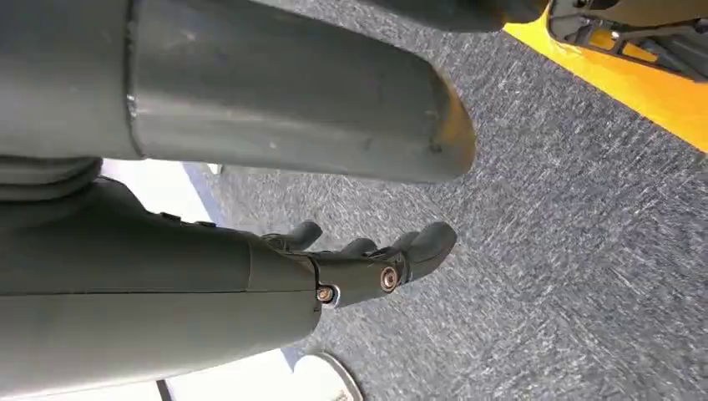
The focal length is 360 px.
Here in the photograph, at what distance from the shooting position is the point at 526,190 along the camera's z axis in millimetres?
558

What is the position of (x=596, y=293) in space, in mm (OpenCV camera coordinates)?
(347, 130, 513)

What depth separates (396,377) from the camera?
0.829 meters

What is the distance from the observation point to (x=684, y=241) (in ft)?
1.432

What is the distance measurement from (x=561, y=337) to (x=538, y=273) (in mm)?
104

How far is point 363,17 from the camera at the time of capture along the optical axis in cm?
72.6

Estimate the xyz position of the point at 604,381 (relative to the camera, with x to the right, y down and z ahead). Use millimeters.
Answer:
(370, 264, 530)

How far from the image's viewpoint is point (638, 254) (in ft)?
1.544

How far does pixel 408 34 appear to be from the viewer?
660 millimetres

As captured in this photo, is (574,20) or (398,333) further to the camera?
(398,333)

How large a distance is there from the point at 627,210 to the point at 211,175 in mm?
1241

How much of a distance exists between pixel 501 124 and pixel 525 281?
25.8 cm

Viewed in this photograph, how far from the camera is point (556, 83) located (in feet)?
1.652

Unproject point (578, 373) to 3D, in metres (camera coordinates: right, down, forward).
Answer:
(0.345, 0.264, 0.552)

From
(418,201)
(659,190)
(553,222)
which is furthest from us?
(418,201)

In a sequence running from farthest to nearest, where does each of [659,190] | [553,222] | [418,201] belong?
[418,201] > [553,222] > [659,190]

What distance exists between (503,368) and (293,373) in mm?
686

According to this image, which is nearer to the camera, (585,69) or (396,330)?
(585,69)

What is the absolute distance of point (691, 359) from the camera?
456mm

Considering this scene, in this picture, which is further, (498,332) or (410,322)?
(410,322)

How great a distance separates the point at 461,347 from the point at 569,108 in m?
0.464

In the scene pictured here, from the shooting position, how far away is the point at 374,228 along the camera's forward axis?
80.5 centimetres

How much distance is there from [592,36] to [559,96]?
0.263 ft
